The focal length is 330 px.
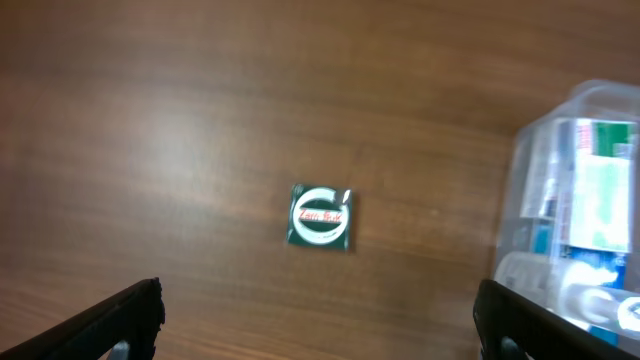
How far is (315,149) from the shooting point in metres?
0.372

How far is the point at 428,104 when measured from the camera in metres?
0.380

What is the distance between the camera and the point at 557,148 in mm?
312

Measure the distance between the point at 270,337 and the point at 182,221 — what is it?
0.518ft

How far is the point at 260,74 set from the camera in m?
0.385

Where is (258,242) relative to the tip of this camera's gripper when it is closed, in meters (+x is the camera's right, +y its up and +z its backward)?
(-0.068, -0.034, -0.261)

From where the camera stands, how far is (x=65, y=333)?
0.062 meters

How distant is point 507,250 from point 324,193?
20.6 centimetres

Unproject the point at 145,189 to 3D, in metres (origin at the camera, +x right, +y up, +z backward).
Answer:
(-0.198, -0.010, -0.364)

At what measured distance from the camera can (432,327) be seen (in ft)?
1.131

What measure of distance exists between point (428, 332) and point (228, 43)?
0.401 meters

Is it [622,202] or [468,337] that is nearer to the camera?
[622,202]

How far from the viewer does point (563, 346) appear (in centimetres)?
6.2

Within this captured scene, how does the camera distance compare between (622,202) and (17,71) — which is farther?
(17,71)

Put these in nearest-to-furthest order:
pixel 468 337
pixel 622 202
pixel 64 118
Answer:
1. pixel 622 202
2. pixel 468 337
3. pixel 64 118

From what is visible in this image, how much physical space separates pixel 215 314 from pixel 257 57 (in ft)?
0.972

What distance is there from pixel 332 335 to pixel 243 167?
20.7 cm

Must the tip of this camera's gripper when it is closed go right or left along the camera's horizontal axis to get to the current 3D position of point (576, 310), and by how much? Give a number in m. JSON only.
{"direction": "right", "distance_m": 0.196}

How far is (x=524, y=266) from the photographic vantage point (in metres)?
0.301

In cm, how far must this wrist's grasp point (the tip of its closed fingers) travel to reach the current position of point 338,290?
26.9

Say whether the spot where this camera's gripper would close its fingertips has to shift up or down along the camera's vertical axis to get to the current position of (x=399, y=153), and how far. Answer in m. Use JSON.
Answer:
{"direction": "up", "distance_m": 0.065}

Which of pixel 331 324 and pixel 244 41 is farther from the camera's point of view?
pixel 244 41

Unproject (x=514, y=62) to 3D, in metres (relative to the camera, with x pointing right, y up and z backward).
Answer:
(0.232, 0.143, -0.387)

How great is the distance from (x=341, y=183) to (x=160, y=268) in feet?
0.718

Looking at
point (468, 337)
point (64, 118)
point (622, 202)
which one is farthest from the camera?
point (64, 118)

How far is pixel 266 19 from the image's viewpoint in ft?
1.297

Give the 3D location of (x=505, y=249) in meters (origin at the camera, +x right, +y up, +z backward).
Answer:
(0.199, -0.074, -0.348)
